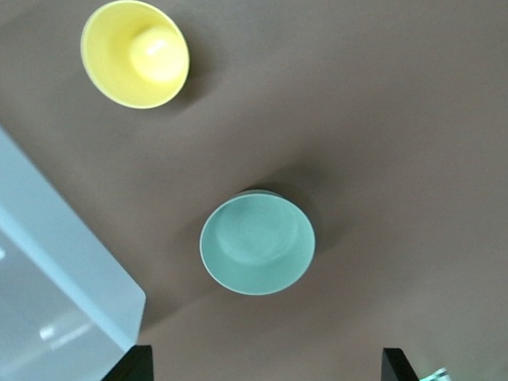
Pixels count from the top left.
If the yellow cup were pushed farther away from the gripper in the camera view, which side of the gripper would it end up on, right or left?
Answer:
left
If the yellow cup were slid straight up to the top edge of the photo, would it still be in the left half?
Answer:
yes
